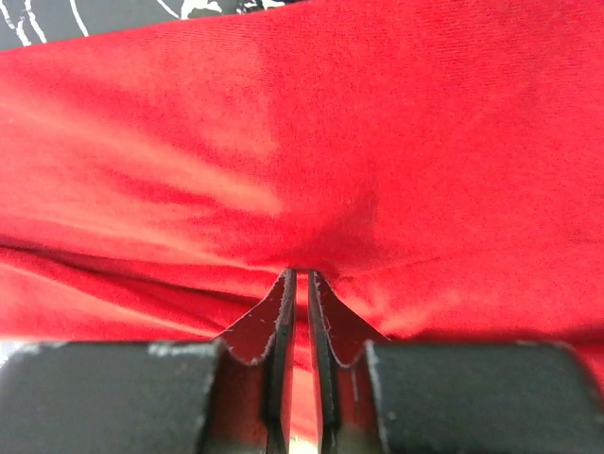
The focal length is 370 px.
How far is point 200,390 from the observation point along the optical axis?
0.126 feet

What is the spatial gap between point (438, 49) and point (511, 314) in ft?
0.310

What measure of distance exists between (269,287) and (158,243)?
0.093 meters

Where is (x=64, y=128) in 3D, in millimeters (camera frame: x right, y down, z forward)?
(-112, -47, 174)

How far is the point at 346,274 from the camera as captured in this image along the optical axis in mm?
152

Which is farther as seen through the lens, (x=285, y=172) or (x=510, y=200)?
(x=285, y=172)

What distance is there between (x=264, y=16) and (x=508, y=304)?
0.421ft

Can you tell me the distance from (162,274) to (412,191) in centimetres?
14.6

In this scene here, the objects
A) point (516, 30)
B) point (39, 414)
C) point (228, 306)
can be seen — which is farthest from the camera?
point (228, 306)

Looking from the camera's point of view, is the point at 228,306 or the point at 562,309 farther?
the point at 228,306

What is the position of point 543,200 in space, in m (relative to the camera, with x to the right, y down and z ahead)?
(0.074, -0.008, 0.112)

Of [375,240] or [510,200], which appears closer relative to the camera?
[510,200]

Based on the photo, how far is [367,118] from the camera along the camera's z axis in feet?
0.395

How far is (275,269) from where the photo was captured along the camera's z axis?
16.6 cm

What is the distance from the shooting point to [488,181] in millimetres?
116

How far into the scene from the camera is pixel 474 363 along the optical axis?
3.3cm

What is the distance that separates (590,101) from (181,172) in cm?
14.3

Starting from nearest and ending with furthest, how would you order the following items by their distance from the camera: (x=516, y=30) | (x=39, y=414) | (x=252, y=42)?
(x=39, y=414)
(x=516, y=30)
(x=252, y=42)

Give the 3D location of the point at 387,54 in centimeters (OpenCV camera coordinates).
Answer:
(2.5, -5.1, 10.9)

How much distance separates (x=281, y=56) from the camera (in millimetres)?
119

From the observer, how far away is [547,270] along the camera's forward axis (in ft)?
0.400

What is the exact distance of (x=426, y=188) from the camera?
0.124 m

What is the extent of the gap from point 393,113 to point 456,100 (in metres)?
0.019
